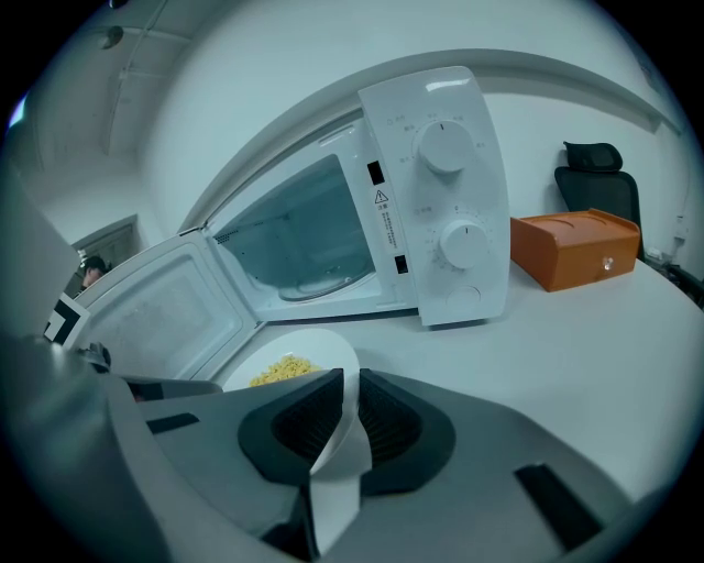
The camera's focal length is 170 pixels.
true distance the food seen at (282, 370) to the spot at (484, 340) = 216 mm
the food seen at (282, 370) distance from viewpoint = 141 mm
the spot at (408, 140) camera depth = 100 mm
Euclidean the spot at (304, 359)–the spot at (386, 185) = 188 mm
